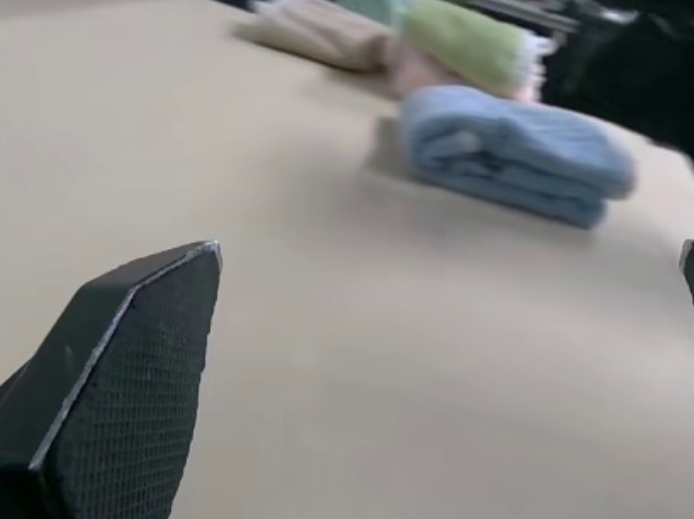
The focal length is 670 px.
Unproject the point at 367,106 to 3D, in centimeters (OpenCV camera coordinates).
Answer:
(1.8, -12.7, 54.4)

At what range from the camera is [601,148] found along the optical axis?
420 millimetres

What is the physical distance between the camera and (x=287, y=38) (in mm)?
634

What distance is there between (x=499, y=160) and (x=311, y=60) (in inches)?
11.75

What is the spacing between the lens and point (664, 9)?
315 mm

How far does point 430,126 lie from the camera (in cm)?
40.2

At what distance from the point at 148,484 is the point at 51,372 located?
0.71 inches

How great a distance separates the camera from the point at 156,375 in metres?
0.08

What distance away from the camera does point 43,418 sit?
62 mm

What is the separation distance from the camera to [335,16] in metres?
0.67

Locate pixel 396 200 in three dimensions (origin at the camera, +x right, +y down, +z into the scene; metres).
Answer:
(0.028, -0.033, 0.374)

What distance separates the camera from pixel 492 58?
1.822 feet

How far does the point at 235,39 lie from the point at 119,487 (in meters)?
0.62

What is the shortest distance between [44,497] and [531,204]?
0.38 meters

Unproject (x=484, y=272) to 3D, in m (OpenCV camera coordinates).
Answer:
(0.067, 0.006, 0.320)

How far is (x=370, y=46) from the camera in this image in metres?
0.63

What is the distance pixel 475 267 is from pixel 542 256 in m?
0.05
